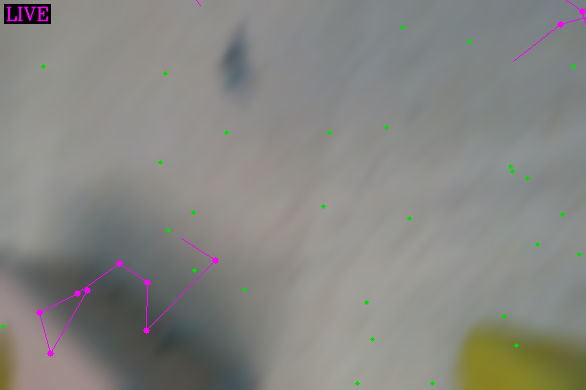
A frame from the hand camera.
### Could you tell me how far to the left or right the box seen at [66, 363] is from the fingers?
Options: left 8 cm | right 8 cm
left 8 cm

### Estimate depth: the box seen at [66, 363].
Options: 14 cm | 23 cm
23 cm

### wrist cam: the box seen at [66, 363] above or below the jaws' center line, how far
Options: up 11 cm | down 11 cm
down 11 cm

